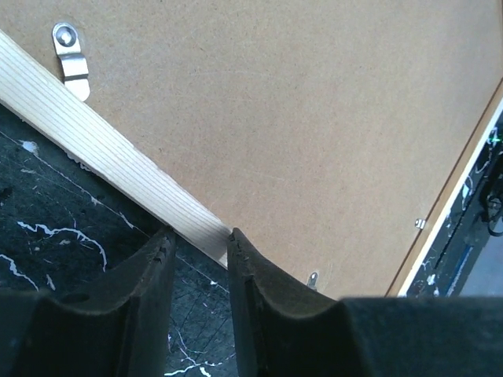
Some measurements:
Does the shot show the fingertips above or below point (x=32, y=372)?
The fingertips appear above point (x=32, y=372) in the shot.
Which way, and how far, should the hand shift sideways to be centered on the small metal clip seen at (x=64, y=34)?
4.0 cm to the left, roughly.
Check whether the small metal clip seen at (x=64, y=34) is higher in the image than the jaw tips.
Yes.
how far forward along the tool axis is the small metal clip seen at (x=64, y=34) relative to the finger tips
2.1 cm along the approach axis.
